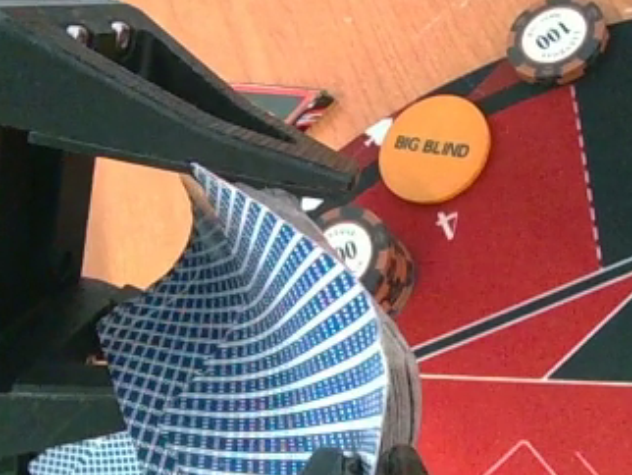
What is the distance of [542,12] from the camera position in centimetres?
30.7

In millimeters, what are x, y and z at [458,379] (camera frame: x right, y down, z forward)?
(52, 52, 278)

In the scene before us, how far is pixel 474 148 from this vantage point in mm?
305

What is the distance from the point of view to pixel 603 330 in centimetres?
25.6

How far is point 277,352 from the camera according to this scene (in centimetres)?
12.3

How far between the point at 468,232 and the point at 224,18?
20.9 centimetres

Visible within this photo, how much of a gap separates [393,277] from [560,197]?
0.07 meters

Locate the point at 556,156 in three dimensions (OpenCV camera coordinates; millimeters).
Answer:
(92, -31, 288)

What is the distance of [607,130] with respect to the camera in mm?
281

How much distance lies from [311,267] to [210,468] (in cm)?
3.7

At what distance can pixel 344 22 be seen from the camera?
37.8 centimetres

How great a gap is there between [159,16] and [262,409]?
0.38 metres

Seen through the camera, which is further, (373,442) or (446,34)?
(446,34)

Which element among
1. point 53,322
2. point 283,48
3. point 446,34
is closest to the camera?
point 53,322

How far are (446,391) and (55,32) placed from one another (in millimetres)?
189

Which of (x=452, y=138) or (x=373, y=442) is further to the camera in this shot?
(x=452, y=138)

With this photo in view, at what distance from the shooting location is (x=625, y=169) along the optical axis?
0.892 ft

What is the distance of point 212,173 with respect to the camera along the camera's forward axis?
0.500 ft

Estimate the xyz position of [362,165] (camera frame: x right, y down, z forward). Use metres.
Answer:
(0.021, -0.031, 0.336)

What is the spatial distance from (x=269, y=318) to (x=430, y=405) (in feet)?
0.55

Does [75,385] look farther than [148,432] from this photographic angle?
Yes

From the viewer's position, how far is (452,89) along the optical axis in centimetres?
32.5

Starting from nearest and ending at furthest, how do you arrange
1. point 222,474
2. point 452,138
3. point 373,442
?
point 373,442 → point 222,474 → point 452,138
